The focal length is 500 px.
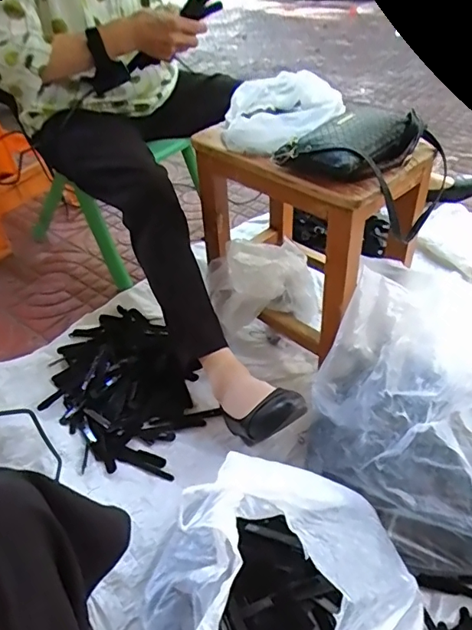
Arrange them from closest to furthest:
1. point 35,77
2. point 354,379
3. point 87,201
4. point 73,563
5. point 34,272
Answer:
point 73,563
point 354,379
point 35,77
point 87,201
point 34,272

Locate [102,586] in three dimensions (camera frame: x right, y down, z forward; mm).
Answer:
(-176, 357, 654)

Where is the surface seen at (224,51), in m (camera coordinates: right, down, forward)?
(-0.051, -1.134, 2.145)

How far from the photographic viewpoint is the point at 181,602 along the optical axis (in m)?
0.490

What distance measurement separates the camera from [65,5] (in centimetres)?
85.9

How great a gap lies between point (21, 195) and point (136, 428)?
0.744 meters

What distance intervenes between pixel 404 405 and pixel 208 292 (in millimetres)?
390

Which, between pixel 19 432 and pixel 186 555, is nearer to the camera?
pixel 186 555

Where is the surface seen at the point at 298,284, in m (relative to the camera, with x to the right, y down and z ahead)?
(0.107, -0.052, 0.853)

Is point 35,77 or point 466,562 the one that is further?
point 35,77

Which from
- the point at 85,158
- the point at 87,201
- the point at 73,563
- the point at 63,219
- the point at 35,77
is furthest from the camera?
the point at 63,219

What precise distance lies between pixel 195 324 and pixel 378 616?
0.528 metres

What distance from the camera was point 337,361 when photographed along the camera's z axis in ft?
2.406

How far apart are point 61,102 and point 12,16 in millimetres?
164

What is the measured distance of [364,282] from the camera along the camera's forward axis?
0.735 m

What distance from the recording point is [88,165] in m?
0.931

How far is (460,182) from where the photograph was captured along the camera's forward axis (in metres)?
1.174

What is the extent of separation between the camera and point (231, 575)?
1.552 feet

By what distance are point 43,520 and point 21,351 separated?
2.490ft

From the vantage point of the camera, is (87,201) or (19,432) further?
(87,201)

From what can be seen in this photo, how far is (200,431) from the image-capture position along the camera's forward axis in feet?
2.743

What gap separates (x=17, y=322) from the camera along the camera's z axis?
1.091m

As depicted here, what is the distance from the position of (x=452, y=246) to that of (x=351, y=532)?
730mm
